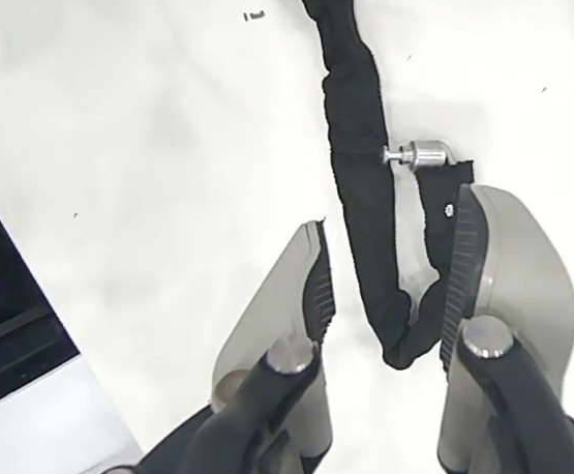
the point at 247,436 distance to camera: 76mm
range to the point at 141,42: 315mm
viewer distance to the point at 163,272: 339mm
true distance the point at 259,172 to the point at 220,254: 57mm
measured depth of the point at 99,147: 334mm
